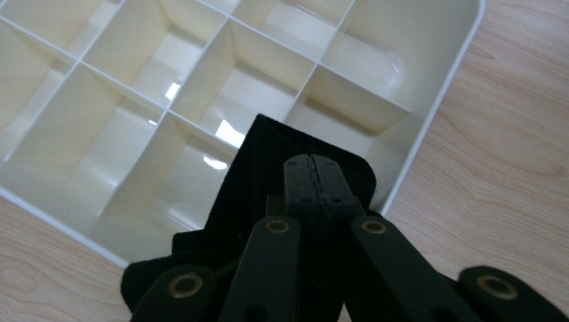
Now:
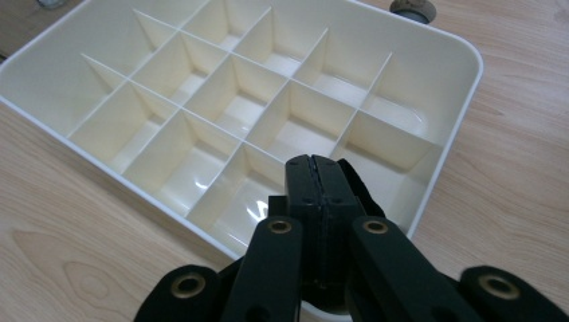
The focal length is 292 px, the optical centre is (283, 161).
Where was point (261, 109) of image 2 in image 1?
[197, 54]
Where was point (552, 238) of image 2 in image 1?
[519, 203]
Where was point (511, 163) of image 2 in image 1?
[493, 119]
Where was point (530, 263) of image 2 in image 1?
[493, 231]
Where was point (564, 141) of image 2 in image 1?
[554, 91]
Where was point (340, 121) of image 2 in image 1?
[298, 74]
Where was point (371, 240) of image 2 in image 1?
on the gripper
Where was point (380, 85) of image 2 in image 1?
[351, 19]
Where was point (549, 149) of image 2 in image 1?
[536, 102]
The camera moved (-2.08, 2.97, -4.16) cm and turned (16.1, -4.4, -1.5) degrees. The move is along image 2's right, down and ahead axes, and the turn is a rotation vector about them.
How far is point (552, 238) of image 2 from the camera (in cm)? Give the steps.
Same point in image 1: (519, 203)
Lens distortion: small
Corrected for the turn = (519, 203) rotated by (-16.1, 4.4, 1.5) degrees = (581, 307)
Parallax in y = 307 - 238 = 69 px
Pixels from centre = 307 - 161 = 146 px
Depth = (focal length × move down - pixels from centre × move ahead) / parallax = (292 × 2.97 - 146 × (-4.16)) / 69 = (867.24 - (-607.36)) / 69 = 1474.6 / 69 = 21.4 cm
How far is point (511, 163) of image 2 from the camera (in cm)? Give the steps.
Same point in image 1: (493, 119)
Lens distortion: small
Corrected for the turn = (493, 119) rotated by (-16.1, 4.4, 1.5) degrees = (530, 208)
Parallax in y = 208 - 163 = 45 px
Pixels from centre = 208 - 161 = 47 px
Depth = (focal length × move down - pixels from centre × move ahead) / parallax = (292 × 2.97 - 47 × (-4.16)) / 45 = (867.24 - (-195.52)) / 45 = 1062.76 / 45 = 23.6 cm
